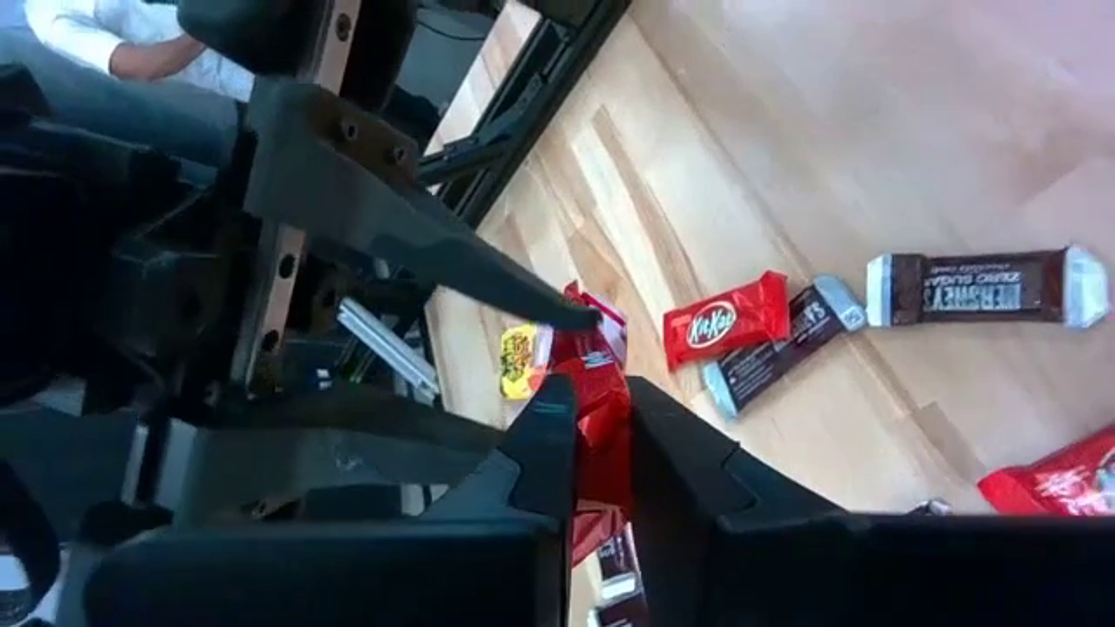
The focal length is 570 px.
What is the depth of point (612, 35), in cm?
43.9
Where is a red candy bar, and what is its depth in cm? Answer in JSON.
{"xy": [741, 319], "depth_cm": 29.3}
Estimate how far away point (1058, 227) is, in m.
0.21
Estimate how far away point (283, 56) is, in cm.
13.5
